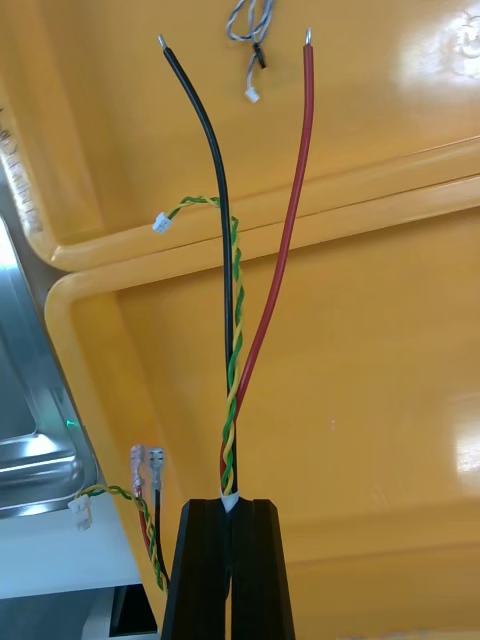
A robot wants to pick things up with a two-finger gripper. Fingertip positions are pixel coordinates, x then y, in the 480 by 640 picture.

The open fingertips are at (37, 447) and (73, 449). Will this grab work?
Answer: No

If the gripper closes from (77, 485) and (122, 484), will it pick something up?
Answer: Yes

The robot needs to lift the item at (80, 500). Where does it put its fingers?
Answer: [[93, 451], [103, 516]]

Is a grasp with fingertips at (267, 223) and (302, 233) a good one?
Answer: Yes

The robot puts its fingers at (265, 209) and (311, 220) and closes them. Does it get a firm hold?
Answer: Yes

